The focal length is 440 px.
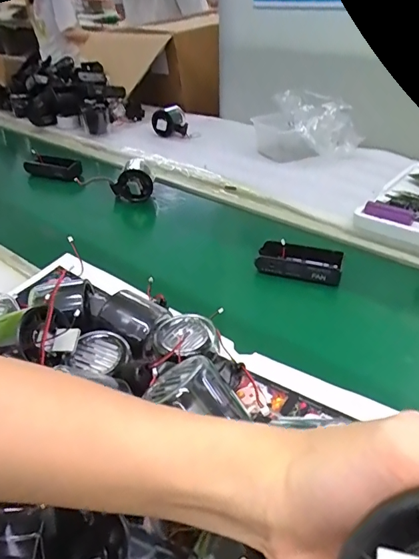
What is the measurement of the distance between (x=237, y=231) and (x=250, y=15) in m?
0.45

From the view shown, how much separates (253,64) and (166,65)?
0.21 meters

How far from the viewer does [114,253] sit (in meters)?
0.75

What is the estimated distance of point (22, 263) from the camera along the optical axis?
59.8cm

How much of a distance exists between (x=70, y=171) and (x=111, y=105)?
0.26 metres

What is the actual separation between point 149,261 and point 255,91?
538mm

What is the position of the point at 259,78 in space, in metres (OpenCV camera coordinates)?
(0.117, -0.472, 1.030)

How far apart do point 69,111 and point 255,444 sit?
1004 mm

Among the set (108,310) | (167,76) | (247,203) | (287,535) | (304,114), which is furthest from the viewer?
(167,76)

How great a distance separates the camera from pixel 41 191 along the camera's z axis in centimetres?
83.0

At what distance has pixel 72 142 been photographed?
3.512 feet

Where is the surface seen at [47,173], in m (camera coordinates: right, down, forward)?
(-0.303, -0.197, 0.819)

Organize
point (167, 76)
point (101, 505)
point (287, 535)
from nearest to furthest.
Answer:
point (287, 535) → point (101, 505) → point (167, 76)

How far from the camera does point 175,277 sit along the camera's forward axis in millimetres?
849

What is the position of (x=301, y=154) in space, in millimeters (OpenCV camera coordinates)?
(168, -229, 804)

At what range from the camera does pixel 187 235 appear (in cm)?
80.6

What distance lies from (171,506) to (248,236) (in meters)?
0.72

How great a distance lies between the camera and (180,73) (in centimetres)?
106.5

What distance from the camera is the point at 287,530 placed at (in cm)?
14.1

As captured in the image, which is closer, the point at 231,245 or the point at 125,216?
the point at 125,216

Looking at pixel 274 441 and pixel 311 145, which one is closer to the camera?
pixel 274 441

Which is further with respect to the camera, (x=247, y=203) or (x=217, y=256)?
(x=217, y=256)

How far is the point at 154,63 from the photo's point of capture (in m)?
1.01
